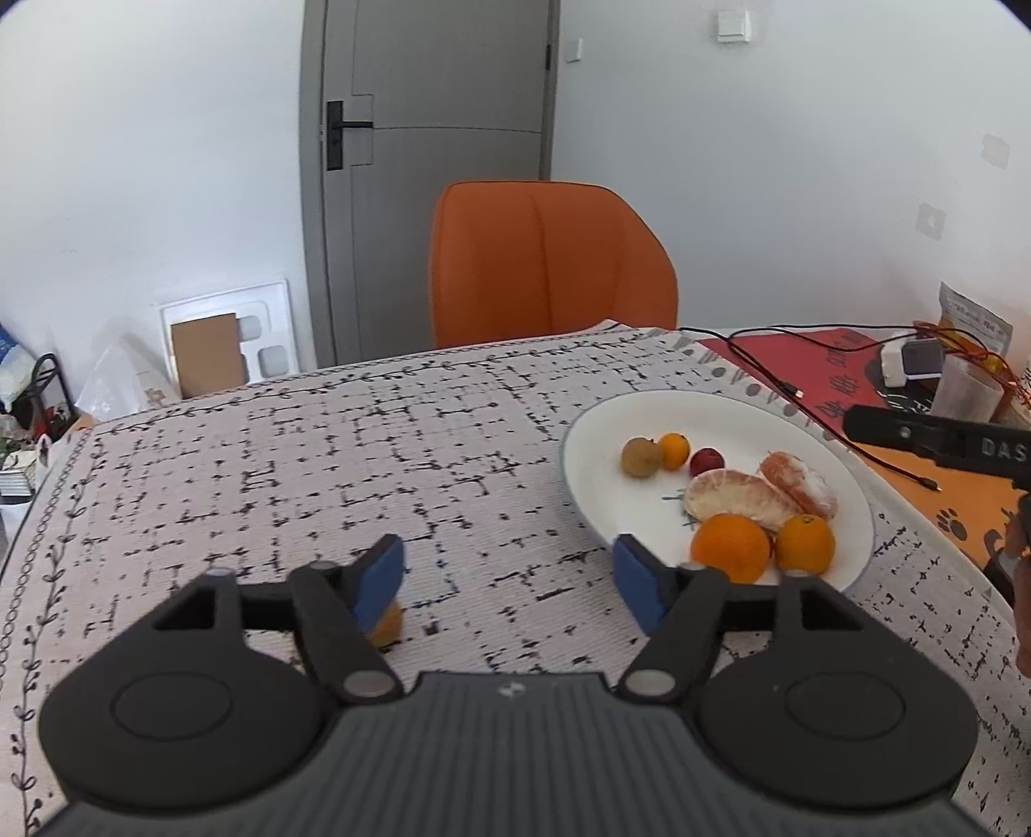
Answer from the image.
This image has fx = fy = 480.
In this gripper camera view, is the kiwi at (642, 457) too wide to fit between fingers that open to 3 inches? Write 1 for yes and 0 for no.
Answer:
0
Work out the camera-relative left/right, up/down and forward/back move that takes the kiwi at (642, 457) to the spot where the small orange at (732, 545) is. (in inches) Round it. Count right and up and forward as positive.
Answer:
(1, -2, -3)
